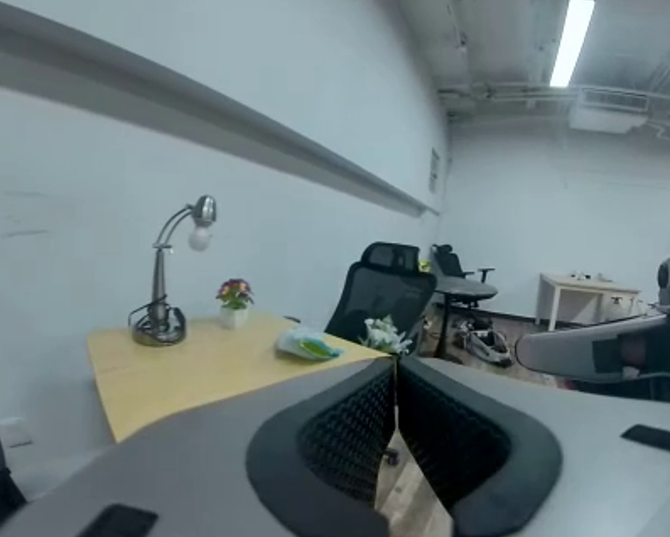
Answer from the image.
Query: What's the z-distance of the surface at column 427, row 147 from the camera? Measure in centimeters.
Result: 264.1 centimeters.
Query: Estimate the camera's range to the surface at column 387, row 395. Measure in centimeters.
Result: 10.3 centimeters.
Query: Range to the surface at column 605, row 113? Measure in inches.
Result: 66.0 inches.
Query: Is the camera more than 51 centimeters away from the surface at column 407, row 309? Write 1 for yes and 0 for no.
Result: 1
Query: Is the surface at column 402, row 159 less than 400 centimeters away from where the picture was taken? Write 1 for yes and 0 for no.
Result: 1
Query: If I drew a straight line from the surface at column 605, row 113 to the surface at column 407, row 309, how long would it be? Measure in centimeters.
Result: 362.8 centimeters.
